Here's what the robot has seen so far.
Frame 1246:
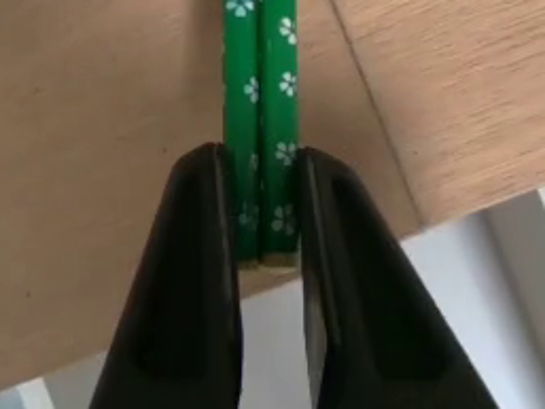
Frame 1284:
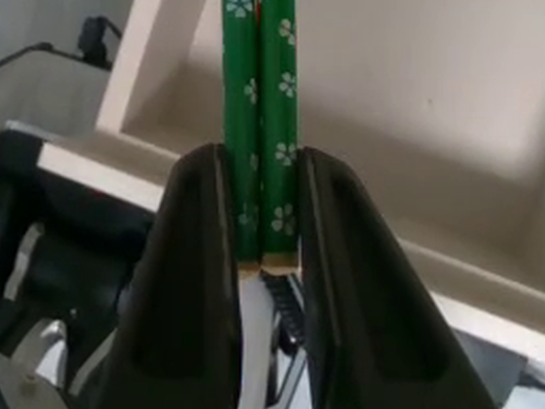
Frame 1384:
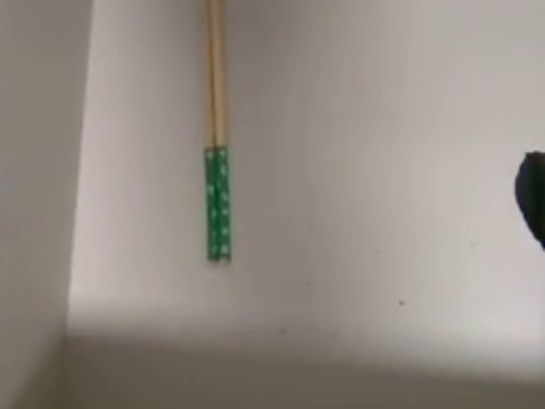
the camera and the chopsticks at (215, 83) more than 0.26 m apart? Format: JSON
{"answer": true}
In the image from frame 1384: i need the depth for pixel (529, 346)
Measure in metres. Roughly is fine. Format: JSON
{"answer_m": 0.42}
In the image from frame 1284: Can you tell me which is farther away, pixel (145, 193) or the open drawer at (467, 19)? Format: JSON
{"answer": "open drawer at (467, 19)"}
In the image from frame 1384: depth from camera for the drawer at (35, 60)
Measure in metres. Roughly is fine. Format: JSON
{"answer_m": 0.37}
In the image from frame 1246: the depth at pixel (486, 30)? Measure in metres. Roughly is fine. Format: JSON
{"answer_m": 0.13}
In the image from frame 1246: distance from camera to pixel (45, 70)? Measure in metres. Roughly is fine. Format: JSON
{"answer_m": 0.14}
